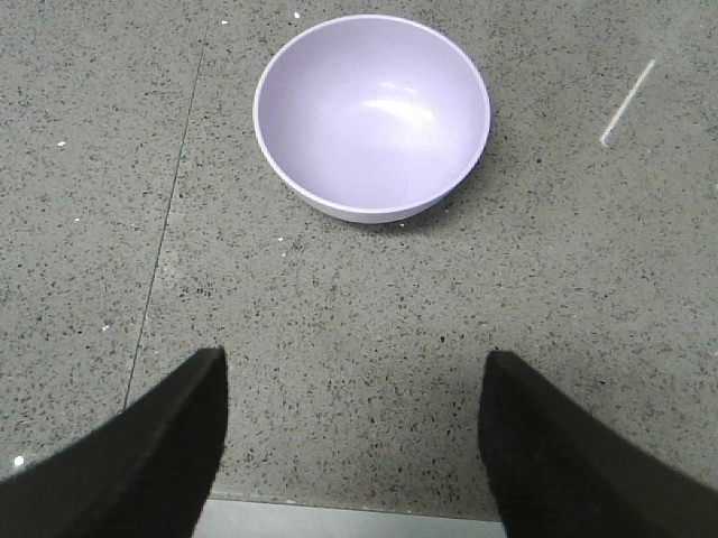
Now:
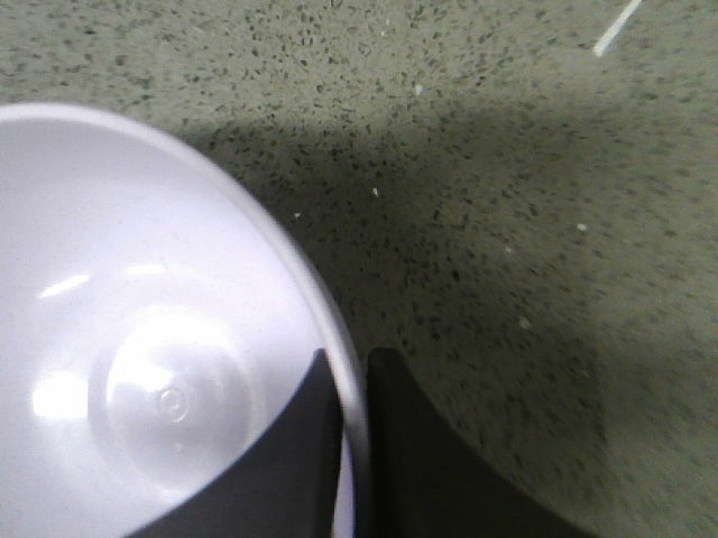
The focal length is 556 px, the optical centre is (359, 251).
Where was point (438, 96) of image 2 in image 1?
[501, 65]
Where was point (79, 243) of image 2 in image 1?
[351, 85]
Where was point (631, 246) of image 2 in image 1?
[591, 133]
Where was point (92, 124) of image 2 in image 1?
[387, 20]
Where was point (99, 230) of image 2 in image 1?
[361, 79]
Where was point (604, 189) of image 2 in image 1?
[578, 109]
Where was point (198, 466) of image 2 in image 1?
[387, 181]
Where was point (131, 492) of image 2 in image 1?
[357, 189]
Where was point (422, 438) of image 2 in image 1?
on the gripper
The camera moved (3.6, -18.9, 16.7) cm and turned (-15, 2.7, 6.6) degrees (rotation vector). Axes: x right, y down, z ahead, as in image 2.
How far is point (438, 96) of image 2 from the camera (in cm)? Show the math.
Match in image 1: (501, 65)
Lens distortion: small
With the camera's turn undone = (501, 65) rotated by (15, -2.7, -6.6) degrees = (457, -130)
Shift in y = -130 - 96 = -226 px
Pixels from centre = -130 - 251 = -381 px
Depth = (focal length × move down - pixels from centre × move ahead) / shift = (556 × (-18.9) - (-381) × 16.7) / (-226) = (-10508.4 - (-6362.7)) / (-226) = -4145.7 / (-226) = 18.3 cm
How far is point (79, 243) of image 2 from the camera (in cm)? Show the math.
Match in image 1: (351, 85)
Lens distortion: small
With the camera's turn undone = (351, 85) rotated by (15, -2.7, -6.6) degrees = (291, -88)
Shift in y = -88 - 243 = -331 px
Pixels from centre = -88 - 251 = -339 px
Depth = (focal length × move down - pixels from centre × move ahead) / shift = (556 × (-18.9) - (-339) × 16.7) / (-331) = (-10508.4 - (-5661.3)) / (-331) = -4847.1 / (-331) = 14.6 cm
